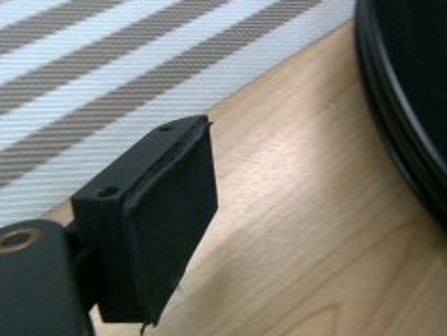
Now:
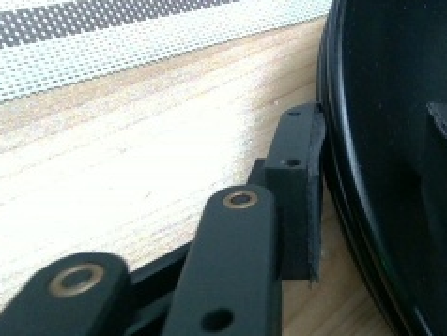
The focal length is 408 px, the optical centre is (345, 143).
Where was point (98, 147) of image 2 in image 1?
hidden
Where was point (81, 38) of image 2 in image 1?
[166, 96]
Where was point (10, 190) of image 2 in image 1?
hidden
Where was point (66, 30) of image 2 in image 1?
[154, 93]
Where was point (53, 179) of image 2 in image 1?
hidden
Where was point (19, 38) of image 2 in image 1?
[124, 109]
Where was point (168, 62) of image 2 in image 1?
[235, 96]
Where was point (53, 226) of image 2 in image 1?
hidden
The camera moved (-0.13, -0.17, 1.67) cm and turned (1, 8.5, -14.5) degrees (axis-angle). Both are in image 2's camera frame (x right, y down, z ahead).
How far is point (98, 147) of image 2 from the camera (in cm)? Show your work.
Same point in image 1: hidden, so can't triangulate
Estimated depth ≈ 10.9 cm
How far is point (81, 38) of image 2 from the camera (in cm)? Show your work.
Same point in image 1: (166, 96)
Lens distortion: small
Without the rotation = (166, 96) rotated by (-1, -8.5, 14.5) degrees = (108, 45)
Disparity in x = 108 - 81 = 27 px
Pixels from centre = 108 - 345 = -237 px
Depth = (focal length * move right - pixels from centre * move ahead) / disparity = (408 * (-0.13) - (-237) * 1.67) / 27 = (-53.04 - (-395.79)) / 27 = 342.75 / 27 = 12.7 cm
